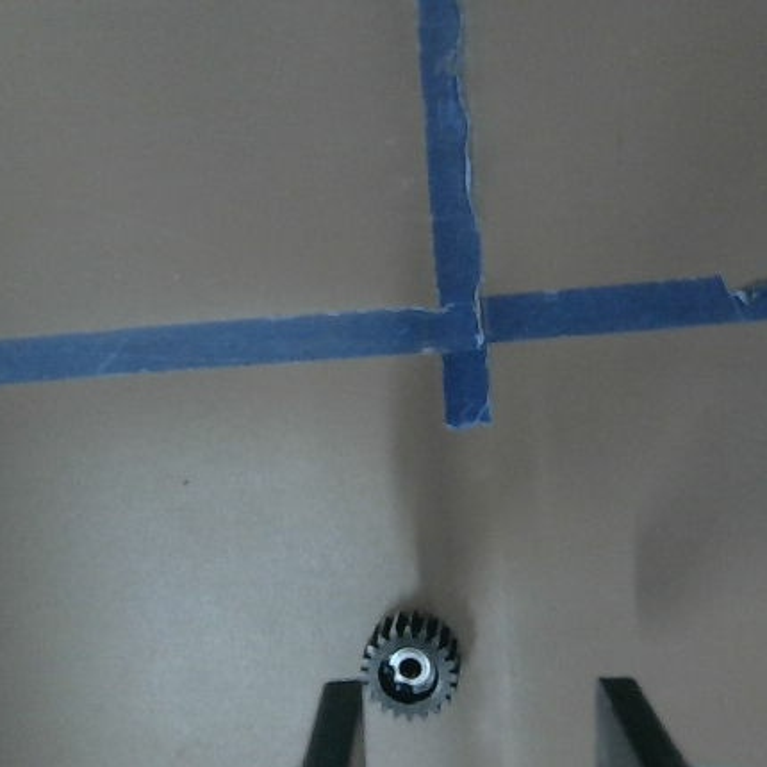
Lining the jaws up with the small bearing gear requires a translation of 0.013 m to the left and 0.004 m up.
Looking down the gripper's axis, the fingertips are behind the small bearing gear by 0.024 m.
